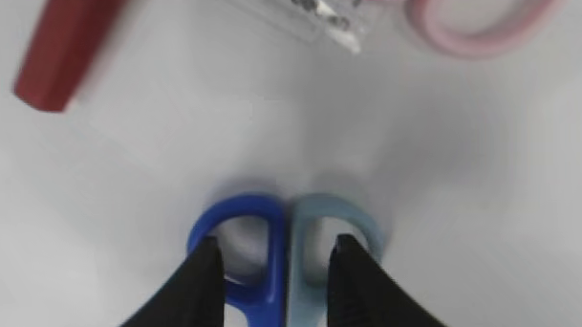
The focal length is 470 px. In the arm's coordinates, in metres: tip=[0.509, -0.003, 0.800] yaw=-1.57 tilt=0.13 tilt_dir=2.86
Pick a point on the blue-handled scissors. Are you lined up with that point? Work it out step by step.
Blue-handled scissors: pixel (278, 266)
Going straight down, the gripper lands at: (273, 241)
Error right in the picture ≈ 0.002 m
Error up in the picture ≈ -0.007 m
Picture right, in the arm's axes = (cos(yaw), sin(yaw)) = (cos(-1.57), sin(-1.57)) = (0.001, -1.000)
Picture up, in the arm's axes = (-sin(yaw), cos(yaw)) = (1.000, 0.001)
Move = error right * picture right + error up * picture up = 0.002 * (0.001, -1.000) + (-0.007) * (1.000, 0.001) = (-0.007, -0.002) m
Goal = tip + move = (0.509, -0.003) + (-0.007, -0.002) = (0.502, -0.005) m
Length of the move = sqrt((-0.007)^2 + (-0.002)^2) = 0.007 m
Lined up (within 0.02 m)? 0.007 < 0.02, so yes
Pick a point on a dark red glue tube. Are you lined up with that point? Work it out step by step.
Dark red glue tube: pixel (71, 26)
Going straight down, the gripper lands at: (273, 241)
Error right in the picture ≈ -0.040 m
Error up in the picture ≈ 0.057 m
Picture right, in the arm's axes = (cos(yaw), sin(yaw)) = (cos(-1.57), sin(-1.57)) = (0.001, -1.000)
Picture up, in the arm's axes = (-sin(yaw), cos(yaw)) = (1.000, 0.001)
Move = error right * picture right + error up * picture up = -0.040 * (0.001, -1.000) + 0.057 * (1.000, 0.001) = (0.057, 0.040) m
Goal = tip + move = (0.509, -0.003) + (0.057, 0.040) = (0.566, 0.037) m
Length of the move = sqrt(0.057^2 + 0.040^2) = 0.070 m
Lined up (within 0.02 m)? 0.070 >= 0.02, so no
